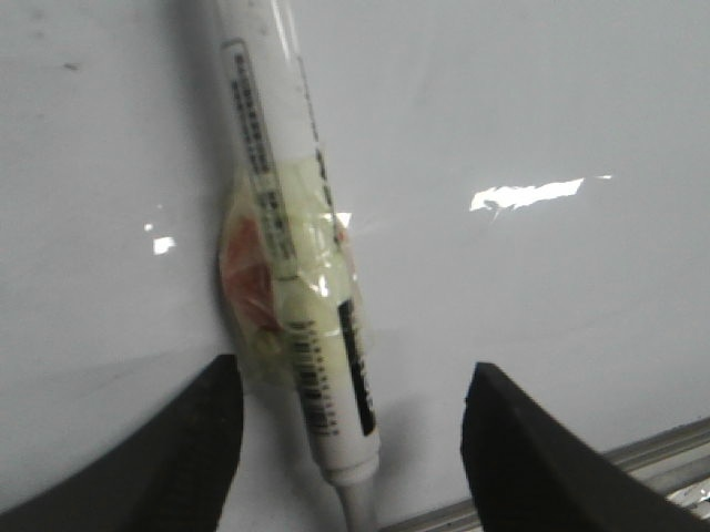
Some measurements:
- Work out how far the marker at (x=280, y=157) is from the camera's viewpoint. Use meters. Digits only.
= 0.098
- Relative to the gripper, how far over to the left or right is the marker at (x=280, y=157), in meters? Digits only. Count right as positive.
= -0.013
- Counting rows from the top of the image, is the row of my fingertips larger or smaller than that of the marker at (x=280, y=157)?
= larger
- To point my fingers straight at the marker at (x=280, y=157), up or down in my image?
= up
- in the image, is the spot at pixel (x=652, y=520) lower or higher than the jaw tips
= lower
